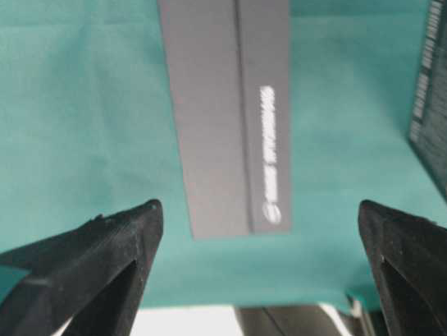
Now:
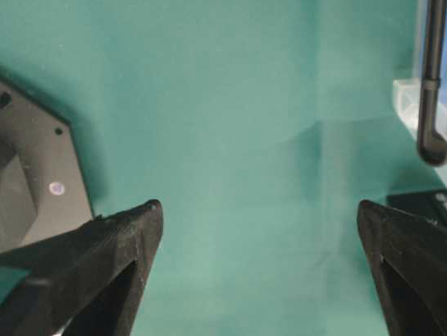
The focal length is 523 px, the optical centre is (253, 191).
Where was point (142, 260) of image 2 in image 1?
on the gripper
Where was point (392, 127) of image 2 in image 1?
out of view
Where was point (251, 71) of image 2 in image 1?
out of view
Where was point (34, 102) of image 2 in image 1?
out of view
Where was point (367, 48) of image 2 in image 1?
out of view
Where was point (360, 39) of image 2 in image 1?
out of view
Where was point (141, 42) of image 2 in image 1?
out of view
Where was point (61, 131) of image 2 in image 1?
out of view
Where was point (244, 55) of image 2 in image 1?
out of view
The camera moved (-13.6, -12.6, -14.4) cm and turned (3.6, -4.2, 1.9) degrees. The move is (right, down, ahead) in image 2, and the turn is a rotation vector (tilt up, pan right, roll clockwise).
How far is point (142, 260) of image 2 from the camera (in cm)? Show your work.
Same point in image 1: it moves with the camera, so can't triangulate
Depth by eye ≈ 14.8 cm
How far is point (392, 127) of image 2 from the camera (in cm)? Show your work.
Same point in image 1: out of view, so can't triangulate
Depth by eye ≈ 39.8 cm
